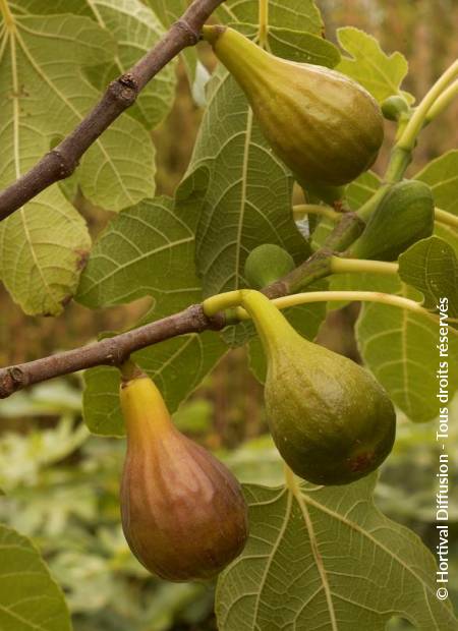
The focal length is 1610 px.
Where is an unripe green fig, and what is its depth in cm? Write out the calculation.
Pixel: (175, 494)
Edges: (130, 380), (208, 577)
Apparent size = √((208 − 130)² + (577 − 380)²) = 212 px
Actual size ≈ 6.8 cm
Depth = focal length × actual size / apparent size = 1610 × 6.8 / 212 = 51.6 cm
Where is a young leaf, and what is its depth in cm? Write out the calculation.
Pixel: (371, 64)
Edges: (337, 30), (411, 100)
Apparent size = √((411 − 337)² + (100 − 30)²) = 102 px
Actual size ≈ 4.6 cm
Depth = focal length × actual size / apparent size = 1610 × 4.6 / 102 = 72.6 cm
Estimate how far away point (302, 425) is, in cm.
50.6
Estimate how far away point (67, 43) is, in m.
0.704
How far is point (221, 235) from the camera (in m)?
0.644
